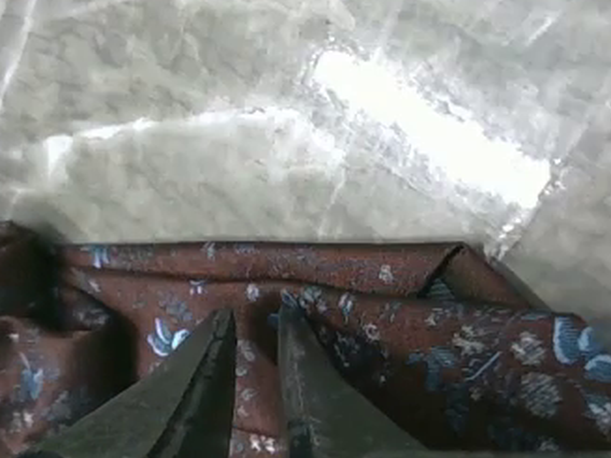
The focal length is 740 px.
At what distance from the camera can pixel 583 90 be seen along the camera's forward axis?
0.359 ft

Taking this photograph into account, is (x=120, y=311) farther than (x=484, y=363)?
Yes

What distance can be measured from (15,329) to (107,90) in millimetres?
64

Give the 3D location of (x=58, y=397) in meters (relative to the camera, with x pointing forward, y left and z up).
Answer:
(0.171, 0.058, -0.040)

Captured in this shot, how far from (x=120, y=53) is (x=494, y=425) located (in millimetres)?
114

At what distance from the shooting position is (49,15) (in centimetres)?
18.1

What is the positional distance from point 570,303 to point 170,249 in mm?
90

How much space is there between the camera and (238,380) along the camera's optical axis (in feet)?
0.52

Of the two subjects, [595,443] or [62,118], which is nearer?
[595,443]

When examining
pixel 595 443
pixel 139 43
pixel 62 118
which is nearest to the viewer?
pixel 595 443

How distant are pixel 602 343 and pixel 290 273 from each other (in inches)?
2.36

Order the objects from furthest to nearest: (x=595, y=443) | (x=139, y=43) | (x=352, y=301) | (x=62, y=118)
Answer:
(x=62, y=118), (x=139, y=43), (x=352, y=301), (x=595, y=443)

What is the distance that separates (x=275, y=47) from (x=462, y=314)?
6.2cm

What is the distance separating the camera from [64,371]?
170 mm

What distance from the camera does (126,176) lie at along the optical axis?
0.18 m

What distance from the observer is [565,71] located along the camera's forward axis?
0.362 feet

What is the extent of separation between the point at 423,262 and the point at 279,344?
0.126 feet

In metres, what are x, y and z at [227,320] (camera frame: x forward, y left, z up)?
(0.139, 0.015, -0.017)

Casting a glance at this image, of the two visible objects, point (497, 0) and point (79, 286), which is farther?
point (79, 286)

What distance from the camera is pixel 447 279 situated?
0.419 ft

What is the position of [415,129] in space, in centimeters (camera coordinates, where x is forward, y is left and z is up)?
(12.7, -1.9, 1.7)

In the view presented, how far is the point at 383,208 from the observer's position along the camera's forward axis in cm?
13.5

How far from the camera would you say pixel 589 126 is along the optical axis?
110 millimetres
